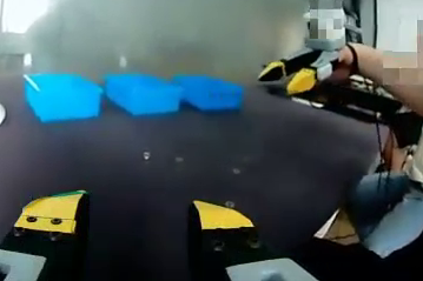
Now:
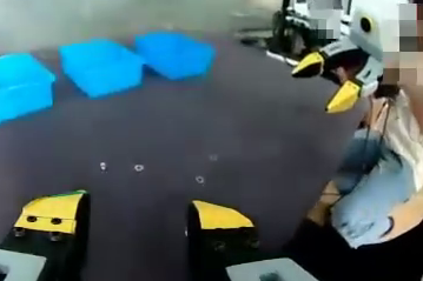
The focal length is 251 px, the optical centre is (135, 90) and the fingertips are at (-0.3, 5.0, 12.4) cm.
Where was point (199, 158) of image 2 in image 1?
[225, 170]
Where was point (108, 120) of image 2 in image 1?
[149, 131]
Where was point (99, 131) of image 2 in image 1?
[139, 140]
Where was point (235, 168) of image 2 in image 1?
[254, 181]
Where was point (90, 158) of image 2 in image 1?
[129, 159]
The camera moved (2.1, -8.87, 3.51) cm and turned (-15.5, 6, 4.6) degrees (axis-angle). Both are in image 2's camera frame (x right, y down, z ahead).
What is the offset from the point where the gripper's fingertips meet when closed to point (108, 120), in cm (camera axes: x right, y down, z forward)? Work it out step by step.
In image 1: (149, 131)
Lens distortion: small
Without the rotation = (149, 131) rotated by (15.5, -6, -4.6) degrees = (123, 62)
Shift in y = 62 - 120 = -58 px
Pixels from centre = 62 - 90 = -28 px
Depth = (focal length * move down - pixels from centre * move ahead) / shift = (251 * (-8.87) - (-28) * 3.51) / (-58) = (-2226.37 - (-98.28)) / (-58) = -2128.09 / (-58) = 36.7 cm
Right of the camera = (x - centre x) * depth / focal length = (108 - 135) * 36.7 / 251 = -3.9 cm
Down from the camera = (y - centre y) * depth / focal length = (120 - 90) * 36.7 / 251 = 4.4 cm
From the fingertips = (right, down, depth) - fingertips = (-3.9, 4.4, 36.7) - (-0.3, 5.0, 12.4) = (-3.6, -0.6, 24.3) cm
Is that point where the fingertips would close? no
